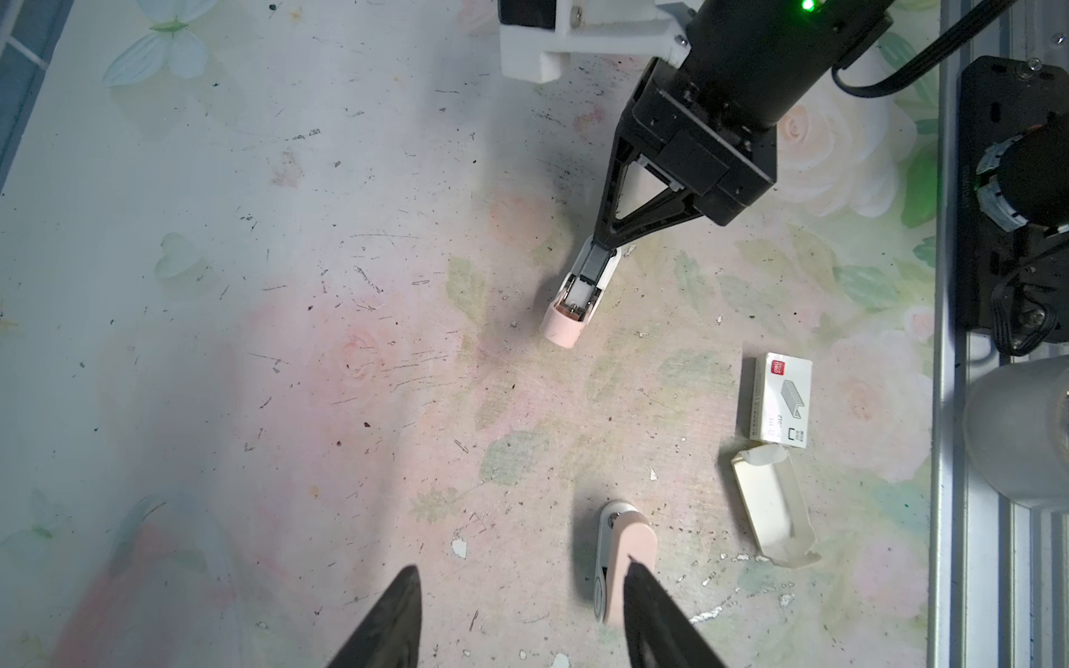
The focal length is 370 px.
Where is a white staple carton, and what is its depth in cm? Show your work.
Position in the image: (777, 416)
Edge pixels: (777, 443), (786, 356)
Size in the image = √((786 - 777)² + (443 - 356)²) = 87 px
Physical size ≈ 5.4 cm
Distance from the camera = focal length · physical size / size in the image = 370 · 5.4 / 87 = 23.0 cm
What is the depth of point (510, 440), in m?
0.26
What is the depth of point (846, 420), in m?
0.26
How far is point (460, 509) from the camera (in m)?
0.25
